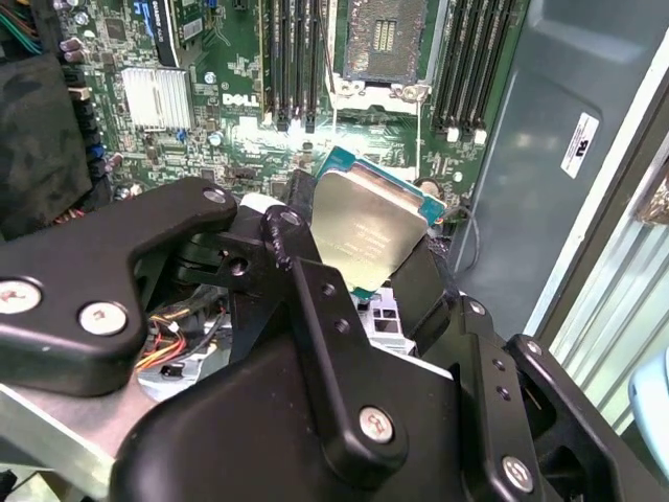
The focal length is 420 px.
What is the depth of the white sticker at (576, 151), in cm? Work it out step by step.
Physical span ≈ 2.9 cm
Endpoints: (568, 173), (591, 116)
Span in the image = √((591 − 568)² + (173 − 116)²) = 61 px
Distance from the camera = focal length × physical span / span in the image = 420 × 2.9 / 61 = 20.0 cm
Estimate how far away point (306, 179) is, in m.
0.14
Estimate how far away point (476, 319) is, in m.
0.12
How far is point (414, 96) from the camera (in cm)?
29.5
